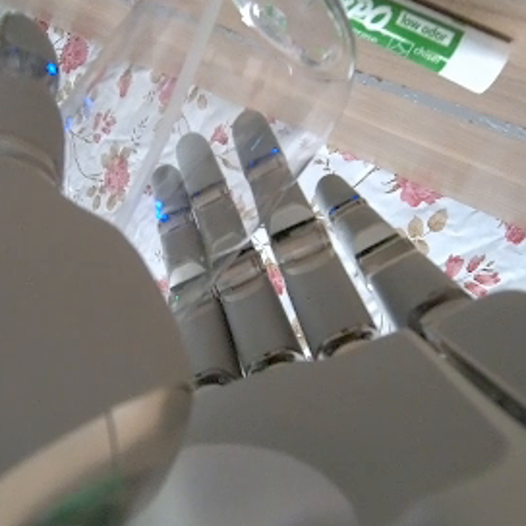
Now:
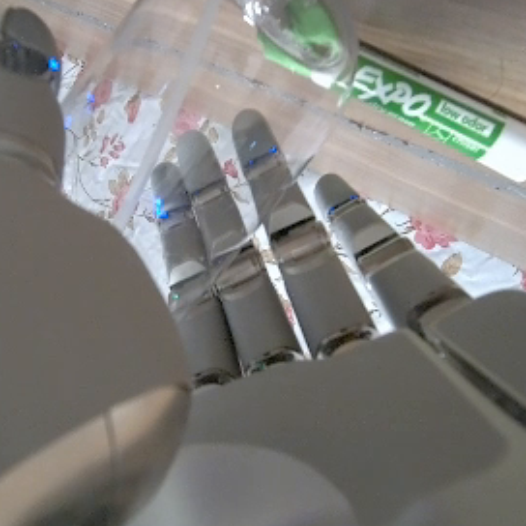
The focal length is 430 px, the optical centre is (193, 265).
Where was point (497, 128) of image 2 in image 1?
[456, 37]
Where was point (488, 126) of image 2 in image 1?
[447, 35]
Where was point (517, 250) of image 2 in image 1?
[501, 200]
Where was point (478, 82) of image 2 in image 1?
out of view
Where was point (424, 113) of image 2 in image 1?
[385, 26]
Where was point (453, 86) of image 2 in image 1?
out of view
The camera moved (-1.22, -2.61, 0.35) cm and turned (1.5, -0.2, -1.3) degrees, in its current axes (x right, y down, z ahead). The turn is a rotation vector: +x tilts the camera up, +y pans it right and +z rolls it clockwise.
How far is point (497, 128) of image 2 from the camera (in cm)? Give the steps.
Same point in image 1: (456, 37)
Lens distortion: small, but non-square pixels can throw off triangulation
Estimated depth: about 16.3 cm
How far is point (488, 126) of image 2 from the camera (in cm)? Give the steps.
Same point in image 1: (447, 35)
Lens distortion: small, but non-square pixels can throw off triangulation
Estimated depth: about 16.4 cm
